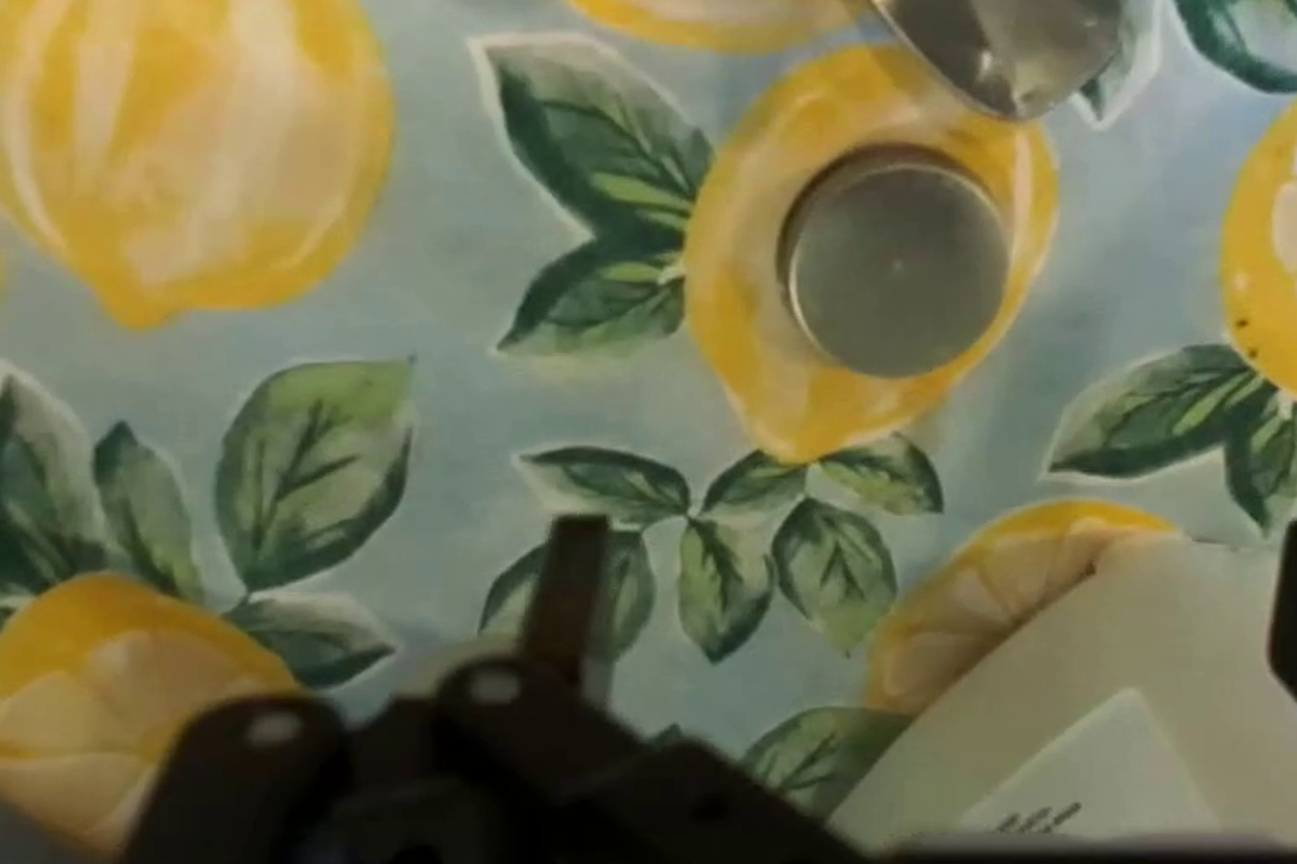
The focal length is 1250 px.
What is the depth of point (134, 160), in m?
0.218
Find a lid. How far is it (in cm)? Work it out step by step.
Pixel: (900, 263)
Edges: (778, 263), (1007, 263)
Apparent size = 1007 - 778 = 229 px
True size: about 4.2 cm
Distance = focal length * true size / apparent size = 1250 * 4.2 / 229 = 22.9 cm
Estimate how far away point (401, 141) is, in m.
0.221
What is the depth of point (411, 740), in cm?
11.4
